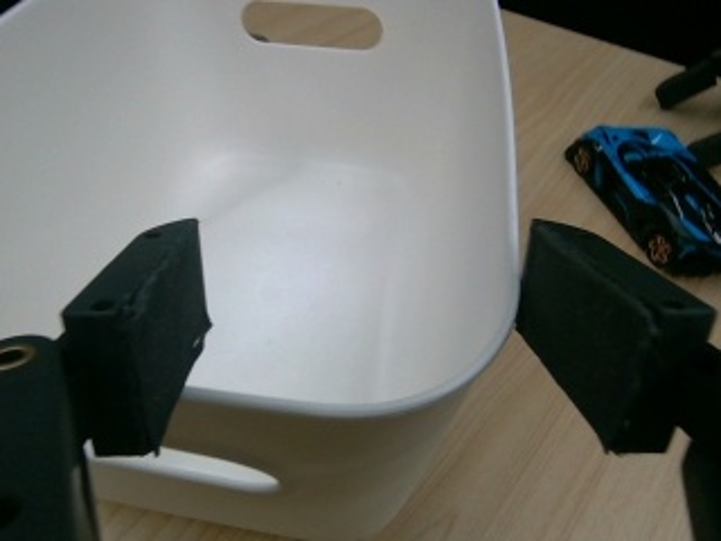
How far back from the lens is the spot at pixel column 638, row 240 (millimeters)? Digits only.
315
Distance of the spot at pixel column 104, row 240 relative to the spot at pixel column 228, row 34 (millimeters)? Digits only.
147
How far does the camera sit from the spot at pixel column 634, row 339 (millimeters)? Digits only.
75
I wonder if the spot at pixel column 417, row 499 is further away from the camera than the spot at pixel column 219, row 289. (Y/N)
N
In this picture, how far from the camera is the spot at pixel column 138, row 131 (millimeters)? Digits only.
279
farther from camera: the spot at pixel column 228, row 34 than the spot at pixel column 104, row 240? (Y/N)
Y
